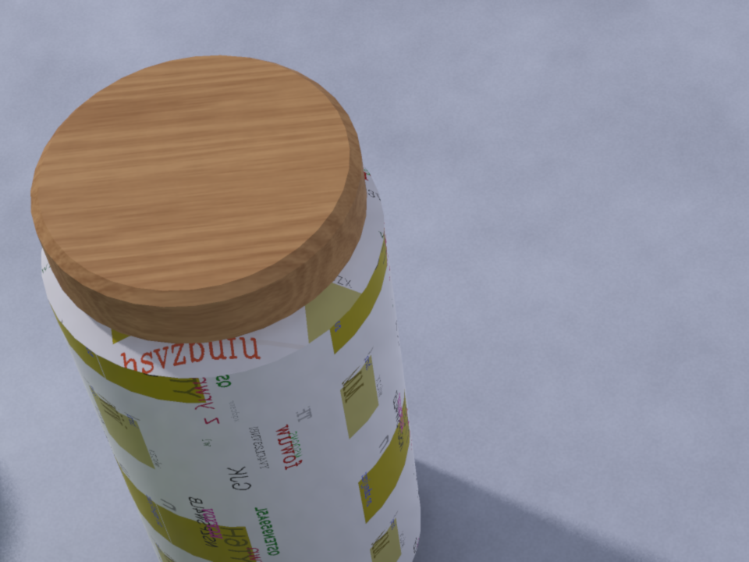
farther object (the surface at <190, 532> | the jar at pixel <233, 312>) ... the surface at <190, 532>
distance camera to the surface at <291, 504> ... 315 mm
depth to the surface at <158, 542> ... 348 mm
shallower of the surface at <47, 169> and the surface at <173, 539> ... the surface at <47, 169>
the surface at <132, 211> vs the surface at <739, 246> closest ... the surface at <132, 211>
